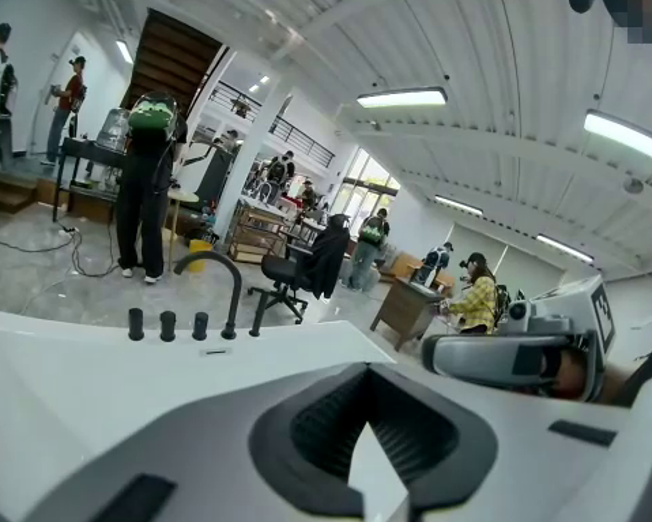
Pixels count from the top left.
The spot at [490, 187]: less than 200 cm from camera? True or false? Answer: False
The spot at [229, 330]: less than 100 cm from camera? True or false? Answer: True
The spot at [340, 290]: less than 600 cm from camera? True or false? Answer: True
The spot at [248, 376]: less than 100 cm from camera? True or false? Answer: True
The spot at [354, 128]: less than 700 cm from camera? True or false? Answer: True
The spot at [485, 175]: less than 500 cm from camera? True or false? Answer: True
